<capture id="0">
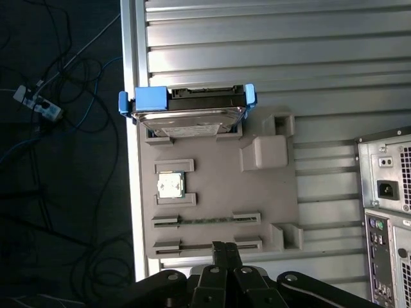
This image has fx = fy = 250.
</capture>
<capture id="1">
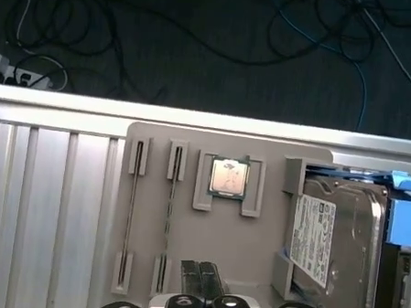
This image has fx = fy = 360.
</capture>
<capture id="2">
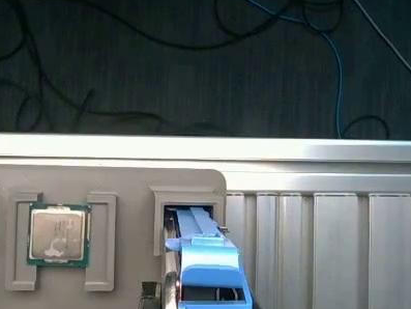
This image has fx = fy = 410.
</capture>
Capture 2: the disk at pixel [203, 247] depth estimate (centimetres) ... 14
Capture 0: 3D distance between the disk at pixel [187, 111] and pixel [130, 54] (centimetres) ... 21
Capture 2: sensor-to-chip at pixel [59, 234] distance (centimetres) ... 24
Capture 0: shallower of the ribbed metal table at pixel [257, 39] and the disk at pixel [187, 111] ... disk
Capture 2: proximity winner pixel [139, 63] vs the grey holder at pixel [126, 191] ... grey holder at pixel [126, 191]
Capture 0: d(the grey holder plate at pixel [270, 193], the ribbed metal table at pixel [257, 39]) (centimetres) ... 23
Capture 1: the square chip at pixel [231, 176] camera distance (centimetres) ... 35
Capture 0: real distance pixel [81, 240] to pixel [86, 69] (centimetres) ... 80
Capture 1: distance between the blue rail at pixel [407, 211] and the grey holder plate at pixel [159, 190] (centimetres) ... 21
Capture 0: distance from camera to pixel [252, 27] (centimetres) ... 38
